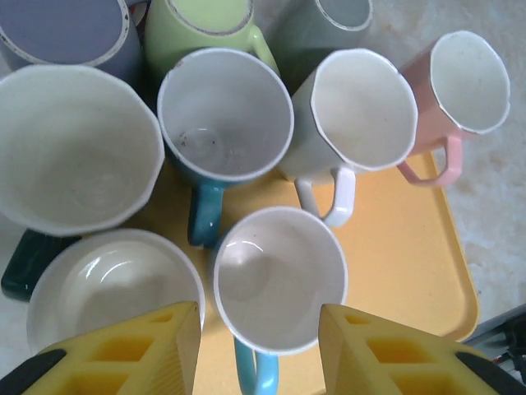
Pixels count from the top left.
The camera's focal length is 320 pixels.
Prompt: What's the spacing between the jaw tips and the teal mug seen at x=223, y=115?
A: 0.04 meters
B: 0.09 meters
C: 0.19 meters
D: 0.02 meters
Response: C

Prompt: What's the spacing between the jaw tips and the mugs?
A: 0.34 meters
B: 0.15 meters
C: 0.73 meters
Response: B

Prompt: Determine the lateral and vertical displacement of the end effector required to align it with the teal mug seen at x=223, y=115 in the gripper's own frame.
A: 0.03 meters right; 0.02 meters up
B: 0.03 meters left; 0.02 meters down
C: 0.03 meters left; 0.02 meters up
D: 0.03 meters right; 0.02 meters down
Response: C

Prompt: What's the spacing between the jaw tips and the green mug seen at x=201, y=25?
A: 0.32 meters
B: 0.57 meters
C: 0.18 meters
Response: C

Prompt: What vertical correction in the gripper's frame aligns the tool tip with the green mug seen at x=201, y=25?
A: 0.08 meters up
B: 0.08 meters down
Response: A

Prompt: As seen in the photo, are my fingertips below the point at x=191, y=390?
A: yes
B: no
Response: B

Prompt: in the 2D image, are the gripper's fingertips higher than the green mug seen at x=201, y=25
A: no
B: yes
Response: A

